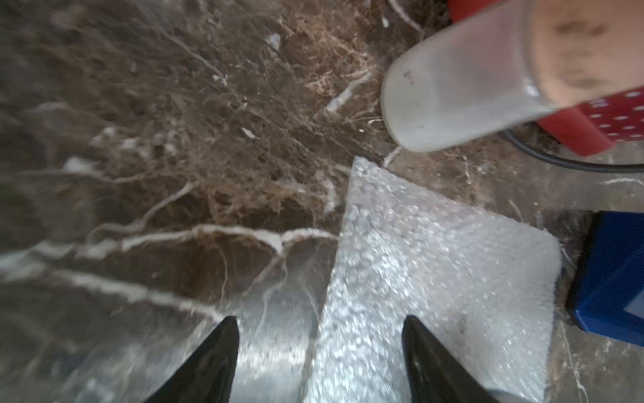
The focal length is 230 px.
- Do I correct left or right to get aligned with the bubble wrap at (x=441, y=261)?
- Right.
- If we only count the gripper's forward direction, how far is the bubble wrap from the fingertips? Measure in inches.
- 3.2 inches.
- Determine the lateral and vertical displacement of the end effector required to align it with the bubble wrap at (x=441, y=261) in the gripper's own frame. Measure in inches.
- Right: 3.9 inches / down: 1.4 inches.
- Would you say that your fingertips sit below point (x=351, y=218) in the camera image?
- Yes.
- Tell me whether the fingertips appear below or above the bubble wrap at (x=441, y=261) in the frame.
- Below.
